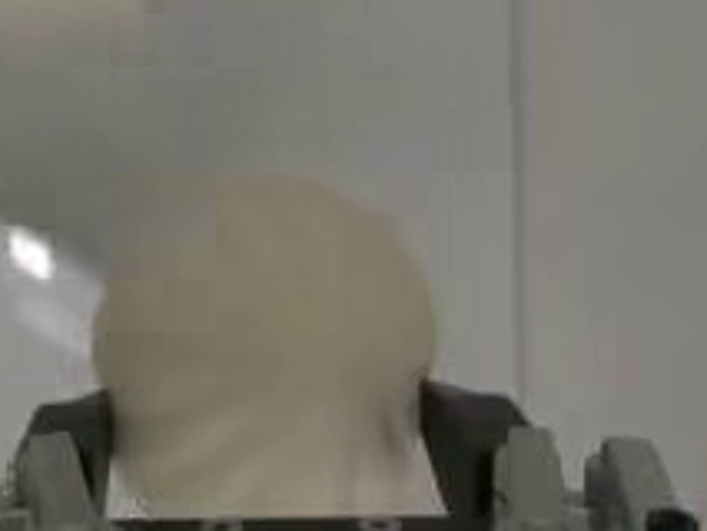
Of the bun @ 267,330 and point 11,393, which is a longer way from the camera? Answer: point 11,393
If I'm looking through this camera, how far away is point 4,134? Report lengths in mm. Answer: 469 millimetres
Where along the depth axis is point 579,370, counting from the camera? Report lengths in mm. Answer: 574 millimetres
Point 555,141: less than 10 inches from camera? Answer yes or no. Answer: no
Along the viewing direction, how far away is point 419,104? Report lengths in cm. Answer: 57.7 centimetres
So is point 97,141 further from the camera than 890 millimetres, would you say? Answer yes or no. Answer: no
